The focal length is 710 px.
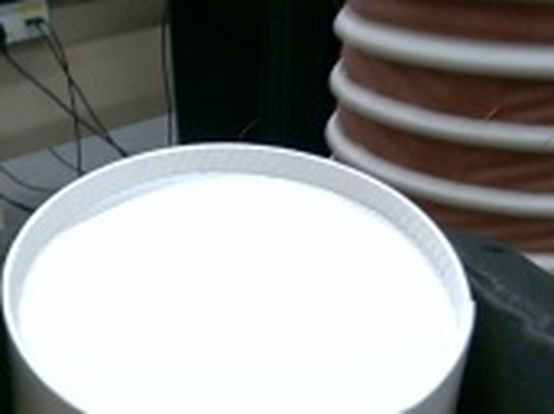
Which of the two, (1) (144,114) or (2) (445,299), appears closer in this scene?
(2) (445,299)

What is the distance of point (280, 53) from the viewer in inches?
50.94

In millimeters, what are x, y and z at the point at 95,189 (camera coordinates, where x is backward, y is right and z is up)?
(-98, -26, 3)

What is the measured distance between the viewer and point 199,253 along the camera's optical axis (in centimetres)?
9.2

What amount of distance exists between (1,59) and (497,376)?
59.69 inches

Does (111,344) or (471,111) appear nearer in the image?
(111,344)

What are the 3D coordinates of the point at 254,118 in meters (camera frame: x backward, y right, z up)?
(-1.424, -0.050, 0.178)

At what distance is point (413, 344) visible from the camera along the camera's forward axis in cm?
8.3

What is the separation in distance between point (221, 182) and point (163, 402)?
4.6 centimetres

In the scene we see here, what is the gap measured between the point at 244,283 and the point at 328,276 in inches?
0.42

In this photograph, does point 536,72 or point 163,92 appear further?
point 163,92

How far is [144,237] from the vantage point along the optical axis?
0.094 m

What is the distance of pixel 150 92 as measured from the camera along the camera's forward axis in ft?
5.685

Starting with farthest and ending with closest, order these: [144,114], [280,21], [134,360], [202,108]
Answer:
[144,114] → [202,108] → [280,21] → [134,360]

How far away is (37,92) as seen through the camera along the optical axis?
4.998ft

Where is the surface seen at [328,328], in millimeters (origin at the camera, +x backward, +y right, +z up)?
(-84, 6, -14)

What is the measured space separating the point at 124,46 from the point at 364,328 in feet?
5.380

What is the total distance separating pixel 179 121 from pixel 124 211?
1.290m

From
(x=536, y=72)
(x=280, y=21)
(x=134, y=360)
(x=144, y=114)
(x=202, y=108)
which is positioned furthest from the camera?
(x=144, y=114)

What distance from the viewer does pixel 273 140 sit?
4.502 feet

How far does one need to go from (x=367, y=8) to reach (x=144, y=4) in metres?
1.568

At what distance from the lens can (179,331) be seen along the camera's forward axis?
0.081 m

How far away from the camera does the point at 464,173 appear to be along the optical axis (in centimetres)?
15.2
